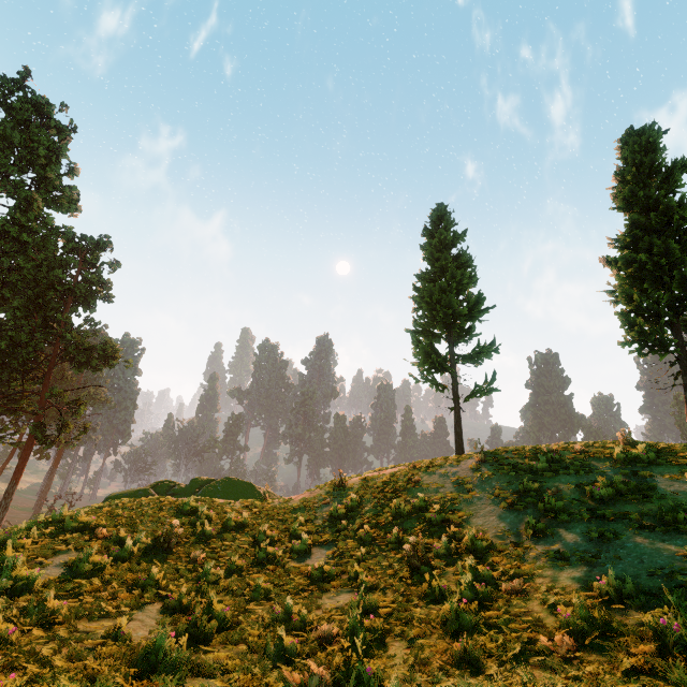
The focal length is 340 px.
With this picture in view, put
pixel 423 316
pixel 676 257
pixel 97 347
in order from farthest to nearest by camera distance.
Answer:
pixel 97 347
pixel 423 316
pixel 676 257

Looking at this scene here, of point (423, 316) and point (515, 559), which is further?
point (423, 316)

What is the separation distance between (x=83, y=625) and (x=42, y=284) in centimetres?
3465

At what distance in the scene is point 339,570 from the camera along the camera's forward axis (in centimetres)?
866

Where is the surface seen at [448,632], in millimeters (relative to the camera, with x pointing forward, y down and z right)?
(5094, 4290, 1552)

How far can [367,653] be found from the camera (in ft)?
15.5

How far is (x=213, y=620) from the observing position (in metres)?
5.22

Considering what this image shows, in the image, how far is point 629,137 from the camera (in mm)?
18141

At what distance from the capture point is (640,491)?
29.4 feet

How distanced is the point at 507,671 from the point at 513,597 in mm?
2282

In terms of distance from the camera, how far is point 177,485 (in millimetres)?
18656

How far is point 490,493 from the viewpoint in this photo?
11.2 metres

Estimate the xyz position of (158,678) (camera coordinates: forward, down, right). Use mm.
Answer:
(3705, 3618, -1997)

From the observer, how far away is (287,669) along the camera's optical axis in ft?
13.9

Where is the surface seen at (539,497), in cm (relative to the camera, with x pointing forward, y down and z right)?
(988, 443, 564)

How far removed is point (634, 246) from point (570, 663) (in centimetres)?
1821

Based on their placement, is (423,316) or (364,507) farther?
(423,316)

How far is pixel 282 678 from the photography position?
4.05 m

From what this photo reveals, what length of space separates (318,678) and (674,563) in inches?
242

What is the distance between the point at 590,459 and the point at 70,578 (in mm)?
14420

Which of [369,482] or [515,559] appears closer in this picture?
[515,559]

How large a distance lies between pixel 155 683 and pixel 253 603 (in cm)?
348

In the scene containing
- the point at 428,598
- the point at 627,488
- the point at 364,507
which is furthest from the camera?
the point at 364,507
